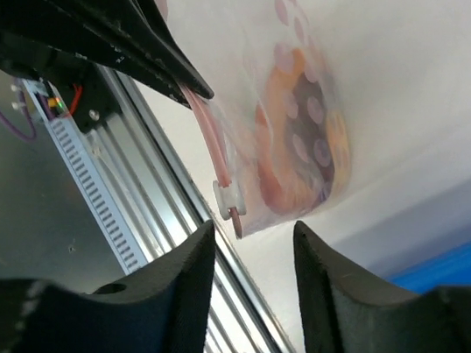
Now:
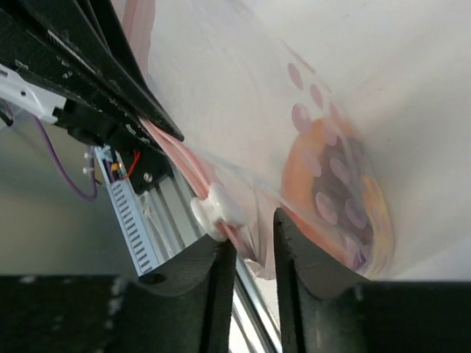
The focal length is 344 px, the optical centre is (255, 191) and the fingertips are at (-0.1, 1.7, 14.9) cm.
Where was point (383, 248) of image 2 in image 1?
[341, 179]
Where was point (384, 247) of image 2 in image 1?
[342, 178]
